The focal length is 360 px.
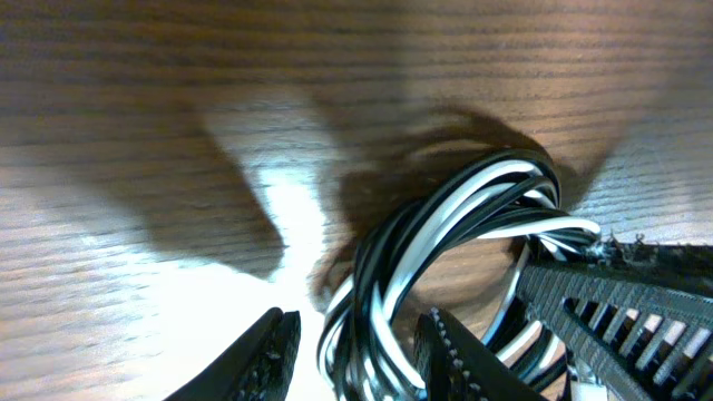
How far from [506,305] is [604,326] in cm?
3.4

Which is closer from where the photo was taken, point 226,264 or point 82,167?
point 82,167

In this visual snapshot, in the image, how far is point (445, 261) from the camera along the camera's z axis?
0.121 m

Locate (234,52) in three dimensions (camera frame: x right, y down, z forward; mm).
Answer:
(-24, -29, 70)

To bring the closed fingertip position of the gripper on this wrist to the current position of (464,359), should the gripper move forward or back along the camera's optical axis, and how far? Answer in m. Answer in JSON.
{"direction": "back", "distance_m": 0.027}

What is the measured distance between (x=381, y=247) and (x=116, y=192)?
2.43 inches

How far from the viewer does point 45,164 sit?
7.0 cm

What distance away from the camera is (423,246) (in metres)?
0.091

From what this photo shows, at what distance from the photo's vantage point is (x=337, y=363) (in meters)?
0.104

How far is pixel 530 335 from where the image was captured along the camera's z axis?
0.423ft

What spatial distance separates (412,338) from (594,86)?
0.102 meters

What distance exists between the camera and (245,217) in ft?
0.296

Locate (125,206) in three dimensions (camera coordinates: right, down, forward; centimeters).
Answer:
(-5.2, 0.1, 8.0)

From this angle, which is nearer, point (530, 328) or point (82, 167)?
point (82, 167)

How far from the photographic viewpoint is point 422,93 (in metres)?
0.087

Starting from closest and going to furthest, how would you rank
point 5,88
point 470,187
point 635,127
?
point 5,88 → point 470,187 → point 635,127

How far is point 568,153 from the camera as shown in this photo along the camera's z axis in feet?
0.370

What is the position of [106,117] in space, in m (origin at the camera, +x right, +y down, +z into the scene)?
(-0.049, -0.016, 0.069)

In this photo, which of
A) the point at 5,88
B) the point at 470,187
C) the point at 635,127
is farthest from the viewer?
the point at 635,127

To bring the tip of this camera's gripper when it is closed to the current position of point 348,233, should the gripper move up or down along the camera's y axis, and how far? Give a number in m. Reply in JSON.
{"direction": "up", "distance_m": 0.025}

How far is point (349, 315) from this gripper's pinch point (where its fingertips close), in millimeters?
4

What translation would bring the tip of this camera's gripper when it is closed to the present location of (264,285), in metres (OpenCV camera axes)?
(-0.026, -0.009, 0.009)

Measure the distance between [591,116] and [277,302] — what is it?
10.9 centimetres

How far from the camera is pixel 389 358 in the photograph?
0.095m

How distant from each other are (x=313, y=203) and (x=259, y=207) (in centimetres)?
1.4

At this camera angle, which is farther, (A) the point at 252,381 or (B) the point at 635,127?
(B) the point at 635,127

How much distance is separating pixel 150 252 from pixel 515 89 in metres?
0.101
